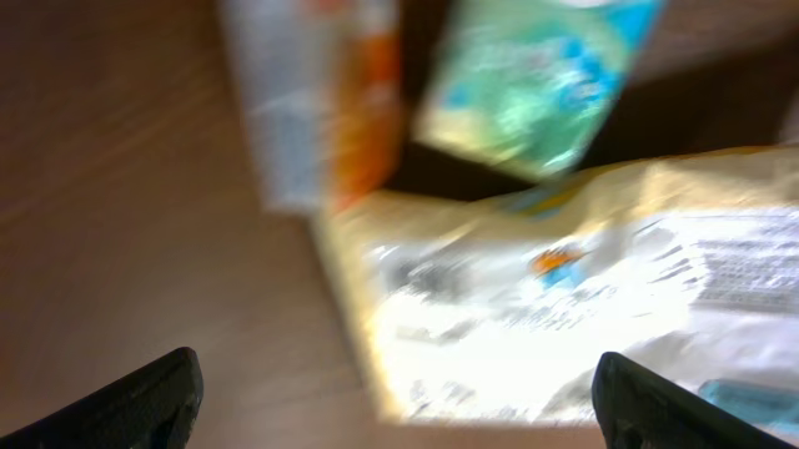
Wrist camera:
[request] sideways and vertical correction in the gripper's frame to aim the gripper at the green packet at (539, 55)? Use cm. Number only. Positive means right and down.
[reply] 4.3, -6.7
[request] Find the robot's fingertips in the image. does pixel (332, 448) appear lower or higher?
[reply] lower
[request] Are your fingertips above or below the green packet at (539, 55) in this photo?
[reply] below
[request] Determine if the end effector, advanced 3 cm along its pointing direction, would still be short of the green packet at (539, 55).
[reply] yes
